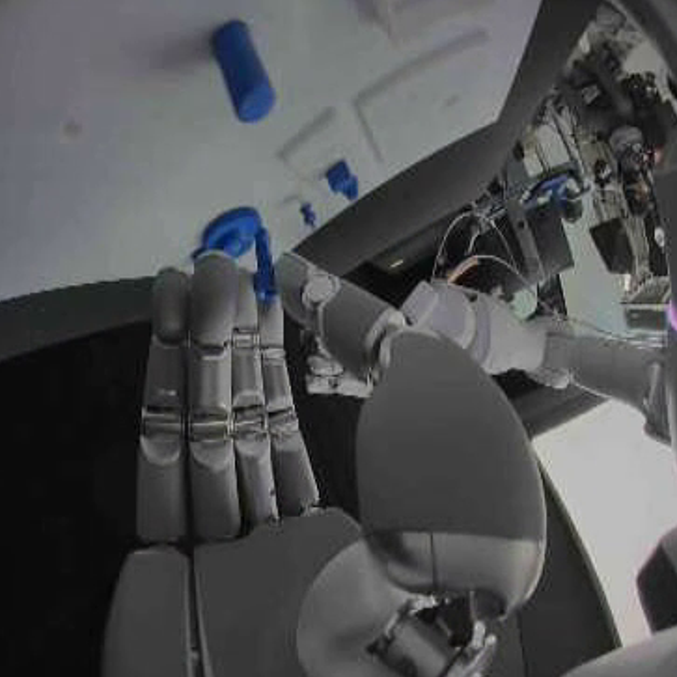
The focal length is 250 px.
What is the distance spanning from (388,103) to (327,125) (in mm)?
52

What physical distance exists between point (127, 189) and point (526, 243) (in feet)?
4.76

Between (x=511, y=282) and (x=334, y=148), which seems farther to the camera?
(x=511, y=282)

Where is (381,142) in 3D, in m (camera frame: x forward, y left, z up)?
(0.219, -0.043, 0.154)

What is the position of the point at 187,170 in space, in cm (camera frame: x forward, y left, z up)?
(13.6, 9.8, 9.2)

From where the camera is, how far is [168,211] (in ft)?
0.51

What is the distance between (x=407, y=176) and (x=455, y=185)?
0.19 metres

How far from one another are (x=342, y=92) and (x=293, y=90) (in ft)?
0.12

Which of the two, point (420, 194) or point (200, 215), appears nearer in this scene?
point (200, 215)

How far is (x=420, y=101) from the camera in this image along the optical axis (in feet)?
0.58

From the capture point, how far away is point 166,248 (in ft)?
0.63

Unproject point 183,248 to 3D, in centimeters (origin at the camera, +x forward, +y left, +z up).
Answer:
(21.0, 14.8, 7.2)

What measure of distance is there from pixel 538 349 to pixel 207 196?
515 millimetres

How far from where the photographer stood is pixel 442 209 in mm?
578

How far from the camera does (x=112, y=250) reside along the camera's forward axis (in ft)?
0.47

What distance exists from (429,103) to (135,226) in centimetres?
25.6

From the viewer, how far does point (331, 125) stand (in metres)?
0.17

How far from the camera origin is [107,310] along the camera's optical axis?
0.683 feet

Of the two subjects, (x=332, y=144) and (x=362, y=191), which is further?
(x=362, y=191)

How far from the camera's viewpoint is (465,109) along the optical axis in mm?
207

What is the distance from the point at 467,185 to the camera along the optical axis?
467mm

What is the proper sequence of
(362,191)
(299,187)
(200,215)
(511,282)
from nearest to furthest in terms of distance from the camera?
(200,215) → (299,187) → (362,191) → (511,282)

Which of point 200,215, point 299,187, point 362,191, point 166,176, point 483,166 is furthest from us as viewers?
point 483,166
